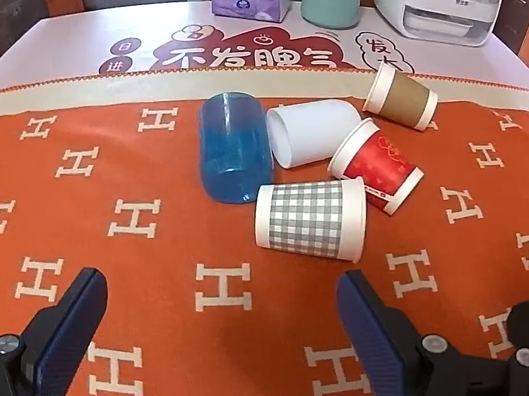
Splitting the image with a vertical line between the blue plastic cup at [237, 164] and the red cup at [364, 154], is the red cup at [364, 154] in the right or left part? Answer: right
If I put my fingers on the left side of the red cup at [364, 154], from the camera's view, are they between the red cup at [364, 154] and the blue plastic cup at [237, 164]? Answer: yes
